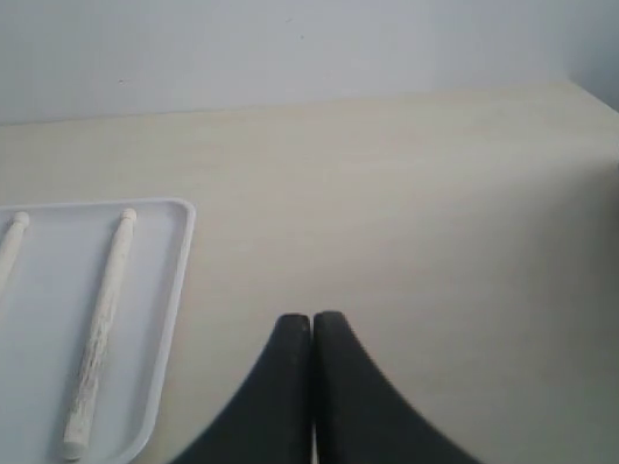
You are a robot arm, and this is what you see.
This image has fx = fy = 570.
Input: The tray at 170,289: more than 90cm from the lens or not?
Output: nope
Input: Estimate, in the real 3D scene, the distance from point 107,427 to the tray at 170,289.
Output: 11.0cm
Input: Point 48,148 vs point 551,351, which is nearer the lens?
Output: point 551,351
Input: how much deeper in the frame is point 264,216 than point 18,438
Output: 16.8cm
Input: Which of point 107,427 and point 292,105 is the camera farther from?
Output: point 292,105
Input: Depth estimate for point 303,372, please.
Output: 9.4cm
